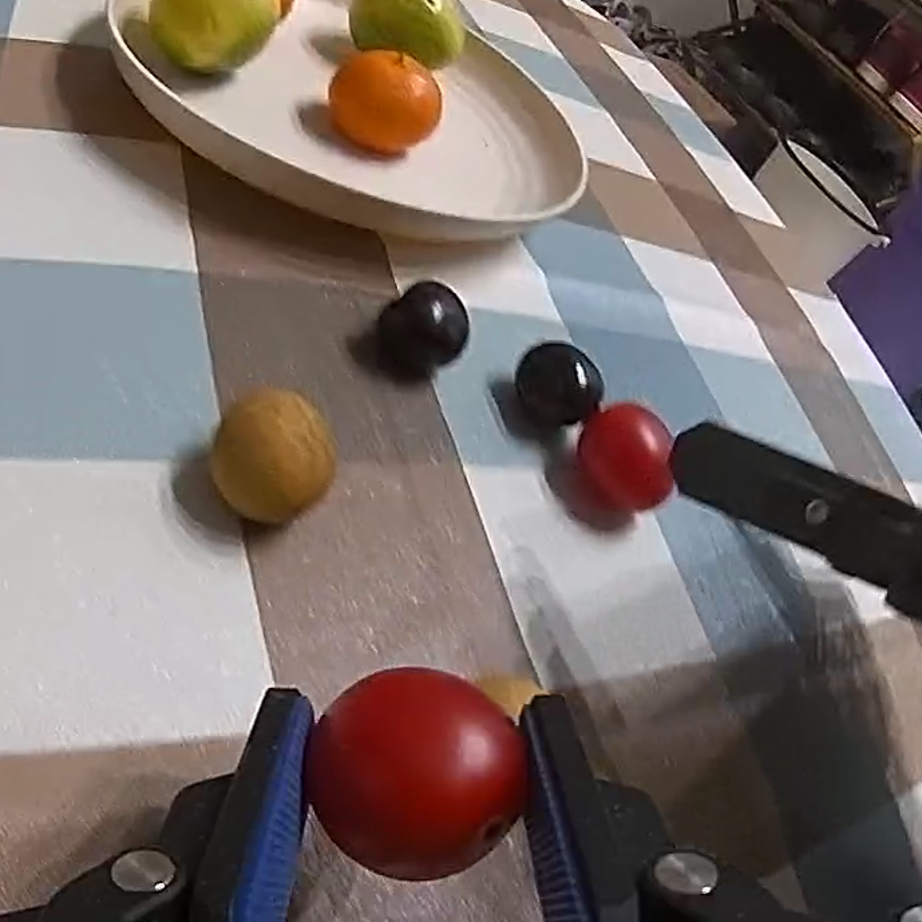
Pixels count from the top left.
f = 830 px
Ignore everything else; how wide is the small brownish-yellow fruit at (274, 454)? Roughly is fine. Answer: 3cm wide.
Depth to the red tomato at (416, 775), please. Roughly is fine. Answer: I'd say 10cm.
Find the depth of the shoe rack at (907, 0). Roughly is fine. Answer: Depth: 113cm.
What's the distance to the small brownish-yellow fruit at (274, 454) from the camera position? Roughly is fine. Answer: Close to 17cm.
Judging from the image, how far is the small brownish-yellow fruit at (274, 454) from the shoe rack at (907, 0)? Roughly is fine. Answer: 164cm
